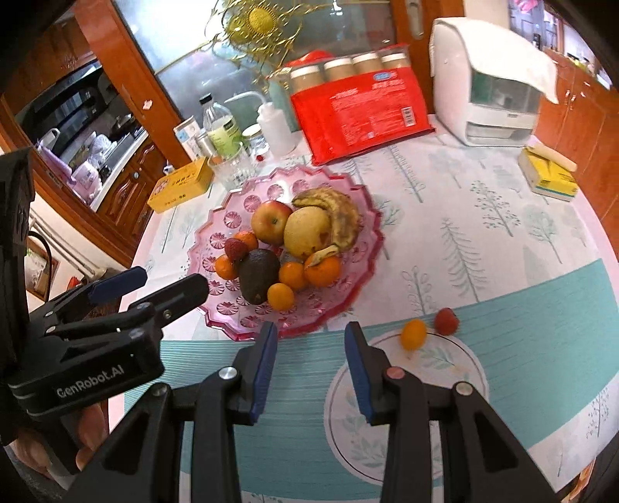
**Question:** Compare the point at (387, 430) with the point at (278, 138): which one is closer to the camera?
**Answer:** the point at (387, 430)

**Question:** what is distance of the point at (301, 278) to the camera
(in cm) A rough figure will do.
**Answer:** 30cm

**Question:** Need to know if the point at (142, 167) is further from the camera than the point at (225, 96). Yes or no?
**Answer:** yes

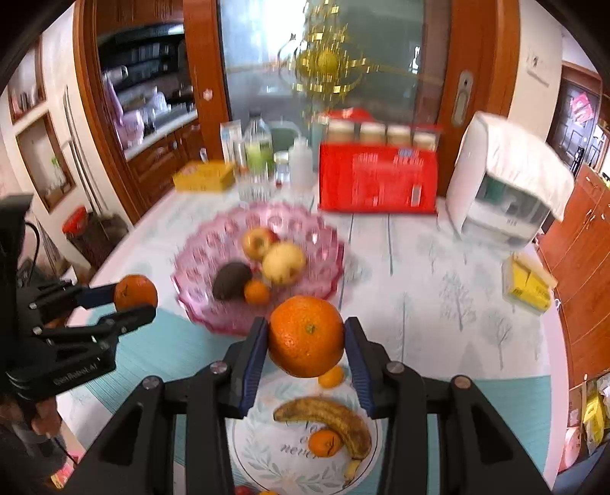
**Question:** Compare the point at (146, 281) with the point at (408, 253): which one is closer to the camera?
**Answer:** the point at (146, 281)

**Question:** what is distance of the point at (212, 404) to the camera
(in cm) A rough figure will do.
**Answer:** 6cm

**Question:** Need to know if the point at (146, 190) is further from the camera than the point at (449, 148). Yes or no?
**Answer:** yes

